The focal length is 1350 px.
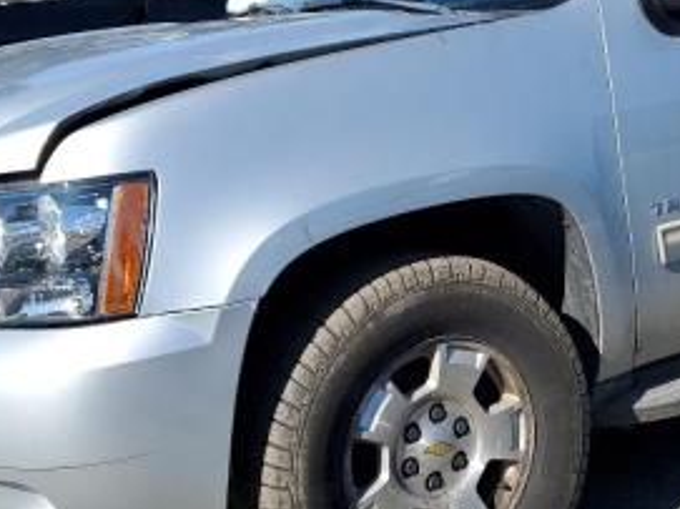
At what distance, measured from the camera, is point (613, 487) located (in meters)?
3.88

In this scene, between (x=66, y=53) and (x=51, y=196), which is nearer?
(x=51, y=196)

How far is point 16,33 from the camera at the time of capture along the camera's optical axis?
642 centimetres

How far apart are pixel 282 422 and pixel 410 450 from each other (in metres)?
0.34

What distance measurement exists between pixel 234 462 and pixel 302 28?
1060 millimetres

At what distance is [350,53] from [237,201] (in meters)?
0.47

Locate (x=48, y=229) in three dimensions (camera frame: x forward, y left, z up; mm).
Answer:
(2763, 569, 52)

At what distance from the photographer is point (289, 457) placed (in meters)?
2.86

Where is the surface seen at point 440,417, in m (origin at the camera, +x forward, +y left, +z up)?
(3.06, -0.23, -0.37)

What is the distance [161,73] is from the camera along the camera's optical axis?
2954mm

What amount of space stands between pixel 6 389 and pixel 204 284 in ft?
1.40

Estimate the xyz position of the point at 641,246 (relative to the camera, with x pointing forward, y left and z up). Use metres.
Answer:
(3.23, -0.73, 0.02)

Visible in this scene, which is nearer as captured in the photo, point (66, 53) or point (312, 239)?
point (312, 239)

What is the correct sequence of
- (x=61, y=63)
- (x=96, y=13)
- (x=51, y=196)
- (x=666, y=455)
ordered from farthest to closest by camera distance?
(x=96, y=13)
(x=666, y=455)
(x=61, y=63)
(x=51, y=196)

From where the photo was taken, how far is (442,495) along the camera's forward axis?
3.09 meters

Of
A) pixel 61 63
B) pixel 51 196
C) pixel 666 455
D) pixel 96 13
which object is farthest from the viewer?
pixel 96 13

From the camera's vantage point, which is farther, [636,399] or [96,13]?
[96,13]

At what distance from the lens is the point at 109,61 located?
125 inches

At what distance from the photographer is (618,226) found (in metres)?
3.19

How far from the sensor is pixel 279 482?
2.87 meters

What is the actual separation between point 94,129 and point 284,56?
0.47m

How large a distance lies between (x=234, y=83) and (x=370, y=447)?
33.5 inches

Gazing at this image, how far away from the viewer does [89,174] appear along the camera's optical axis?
273 cm
